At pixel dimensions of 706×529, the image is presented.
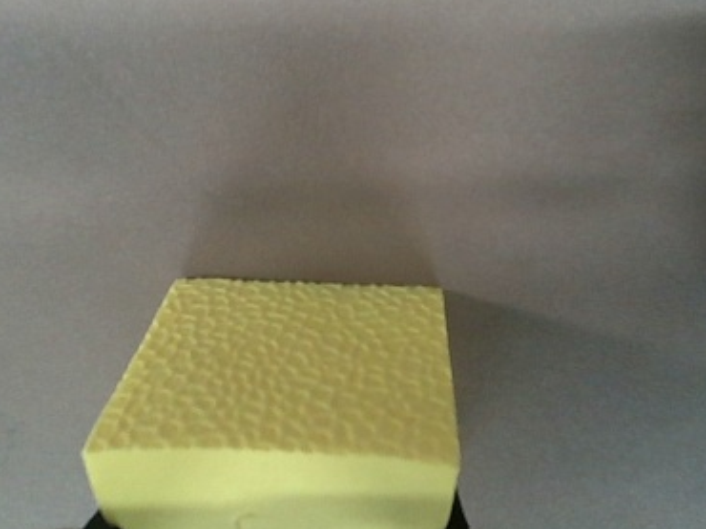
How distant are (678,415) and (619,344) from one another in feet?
0.080

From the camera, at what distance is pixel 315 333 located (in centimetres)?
14.6

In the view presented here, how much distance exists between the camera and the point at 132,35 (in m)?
0.148

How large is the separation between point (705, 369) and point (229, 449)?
11.2 cm

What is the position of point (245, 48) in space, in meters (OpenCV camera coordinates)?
(-0.022, -0.044, 0.147)

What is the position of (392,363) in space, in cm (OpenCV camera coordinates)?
(0.7, 1.8, 13.7)

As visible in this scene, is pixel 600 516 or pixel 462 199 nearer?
pixel 462 199

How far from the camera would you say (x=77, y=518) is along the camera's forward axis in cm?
20.6

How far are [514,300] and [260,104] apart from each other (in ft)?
0.230

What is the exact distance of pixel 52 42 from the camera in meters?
0.150

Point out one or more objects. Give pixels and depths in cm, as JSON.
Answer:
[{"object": "yellow block", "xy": [273, 434], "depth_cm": 11.9}]

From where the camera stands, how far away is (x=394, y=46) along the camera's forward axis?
0.475ft

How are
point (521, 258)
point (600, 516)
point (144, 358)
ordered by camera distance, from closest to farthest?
point (144, 358), point (521, 258), point (600, 516)

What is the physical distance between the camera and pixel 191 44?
148mm

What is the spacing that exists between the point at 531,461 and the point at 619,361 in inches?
1.33

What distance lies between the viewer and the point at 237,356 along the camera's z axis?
0.138 metres

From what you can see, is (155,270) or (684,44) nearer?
(684,44)

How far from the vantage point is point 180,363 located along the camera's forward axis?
0.136 metres
